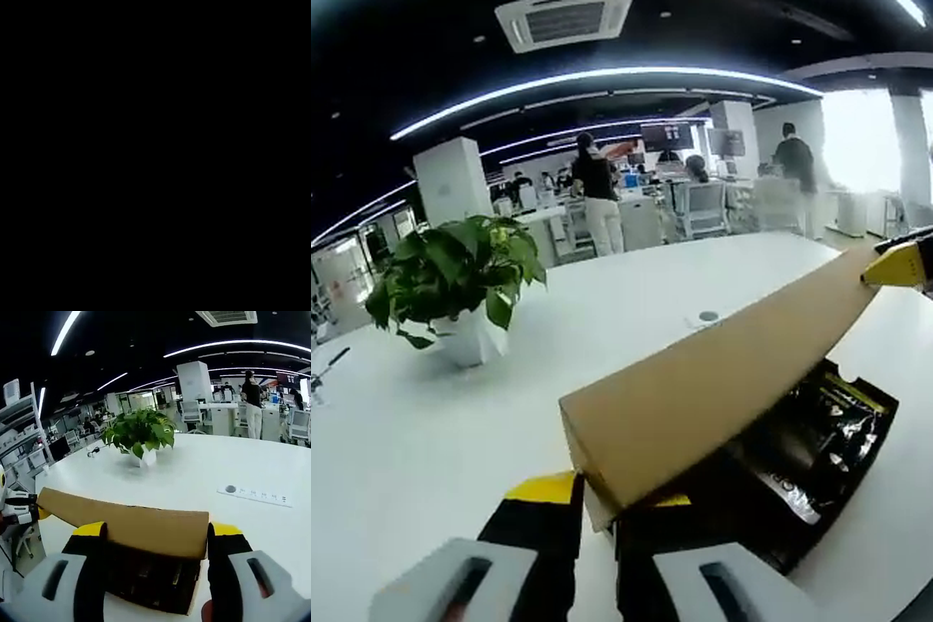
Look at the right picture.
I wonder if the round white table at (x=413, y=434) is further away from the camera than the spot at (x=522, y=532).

yes

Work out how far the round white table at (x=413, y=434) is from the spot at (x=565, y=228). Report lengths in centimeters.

297.1 cm

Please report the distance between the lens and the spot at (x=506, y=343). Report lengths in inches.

24.7 in

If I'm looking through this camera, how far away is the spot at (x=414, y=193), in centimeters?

439.3 cm

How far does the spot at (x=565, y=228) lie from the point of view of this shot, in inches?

123.5 in

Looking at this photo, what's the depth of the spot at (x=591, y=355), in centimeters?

53.8 cm

